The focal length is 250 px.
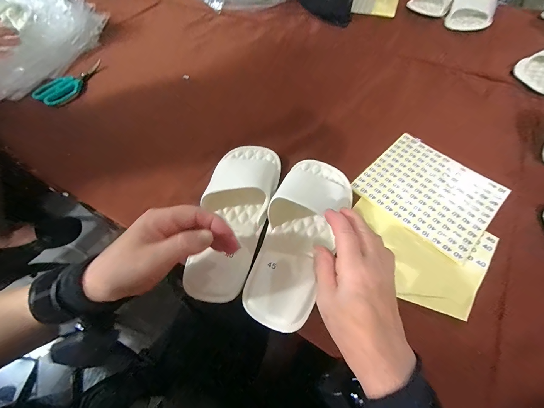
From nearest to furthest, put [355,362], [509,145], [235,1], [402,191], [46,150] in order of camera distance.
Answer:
[355,362] < [402,191] < [509,145] < [46,150] < [235,1]

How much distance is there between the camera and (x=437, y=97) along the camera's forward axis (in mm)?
482

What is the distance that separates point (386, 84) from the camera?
513mm

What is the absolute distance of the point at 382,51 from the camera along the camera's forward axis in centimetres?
57.2

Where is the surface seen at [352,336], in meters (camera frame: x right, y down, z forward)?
(0.066, 0.108, 0.204)

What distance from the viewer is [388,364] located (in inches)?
7.72

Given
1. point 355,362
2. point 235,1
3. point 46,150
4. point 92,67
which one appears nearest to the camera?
point 355,362

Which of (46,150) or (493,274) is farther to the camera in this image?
(46,150)

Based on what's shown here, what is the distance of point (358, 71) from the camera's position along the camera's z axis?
1.784 ft

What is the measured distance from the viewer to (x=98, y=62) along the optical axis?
575 millimetres

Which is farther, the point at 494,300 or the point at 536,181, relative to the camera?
the point at 536,181

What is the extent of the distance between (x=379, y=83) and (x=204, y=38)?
1.443 ft

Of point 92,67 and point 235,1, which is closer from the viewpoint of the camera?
point 92,67

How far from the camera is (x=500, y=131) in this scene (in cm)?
43.1

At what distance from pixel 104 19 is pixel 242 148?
2.079 ft

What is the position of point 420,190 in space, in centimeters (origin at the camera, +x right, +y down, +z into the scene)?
(21.8, -2.0, 36.9)

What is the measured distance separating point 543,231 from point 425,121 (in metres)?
0.24

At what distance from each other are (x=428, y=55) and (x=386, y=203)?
428mm

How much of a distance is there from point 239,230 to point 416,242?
0.23m

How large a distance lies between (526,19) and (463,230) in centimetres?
68.3

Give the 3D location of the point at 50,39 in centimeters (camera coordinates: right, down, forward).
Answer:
(-51.7, -38.5, 58.6)

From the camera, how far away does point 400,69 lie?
535 mm

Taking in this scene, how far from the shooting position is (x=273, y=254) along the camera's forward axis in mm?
305
